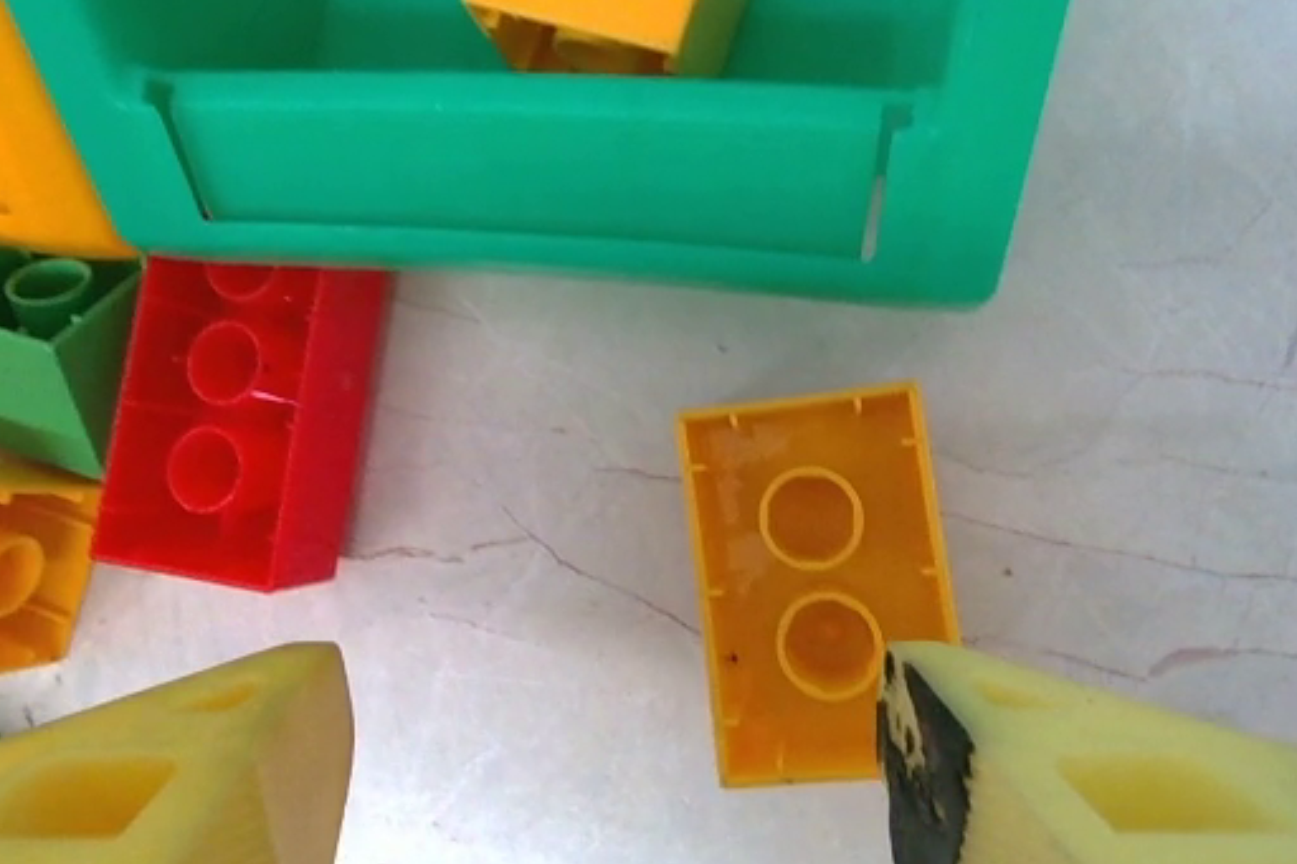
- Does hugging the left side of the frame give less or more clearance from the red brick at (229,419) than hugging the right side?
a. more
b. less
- b
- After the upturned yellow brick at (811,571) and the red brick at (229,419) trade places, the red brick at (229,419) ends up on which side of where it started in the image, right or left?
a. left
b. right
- b
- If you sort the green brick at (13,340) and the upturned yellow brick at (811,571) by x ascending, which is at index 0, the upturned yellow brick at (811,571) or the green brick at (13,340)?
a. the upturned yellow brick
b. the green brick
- b
